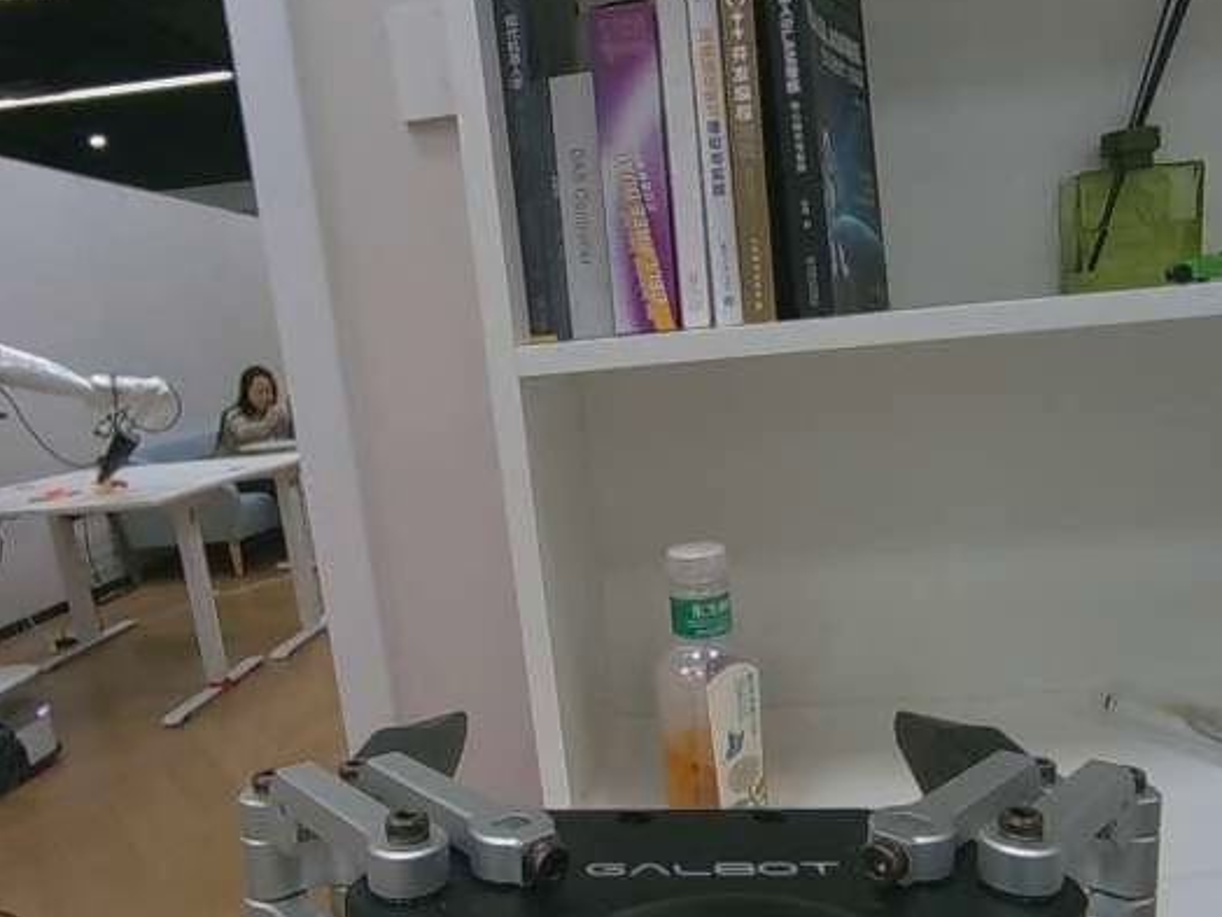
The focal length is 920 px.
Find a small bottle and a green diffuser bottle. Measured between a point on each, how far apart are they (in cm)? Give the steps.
Small bottle: at (707, 687), depth: about 59.6 cm
Green diffuser bottle: at (1132, 213), depth: about 69.1 cm
Gap across the image: about 47.4 cm
Depth gap = 69.1 - 59.6 = 9.5 cm
Straight-line distance = sqrt(gap across the image^2 + depth gap^2) = sqrt(47.4^2 + 9.5^2) = 48.3 cm
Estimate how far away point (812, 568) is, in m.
0.810
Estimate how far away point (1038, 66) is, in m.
0.706
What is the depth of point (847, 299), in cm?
61.3
